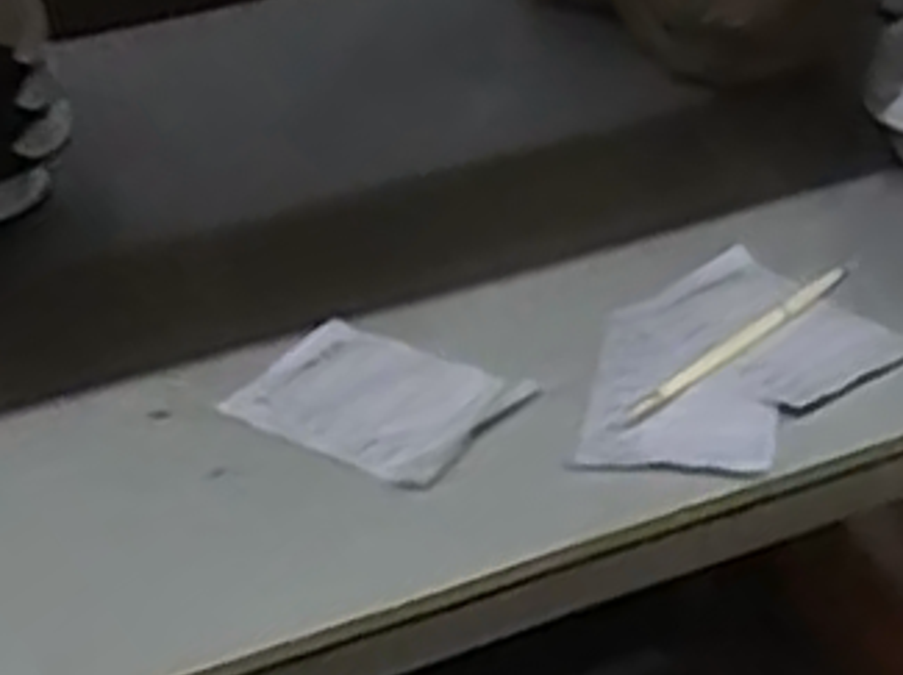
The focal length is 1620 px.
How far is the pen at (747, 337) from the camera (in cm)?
74.6
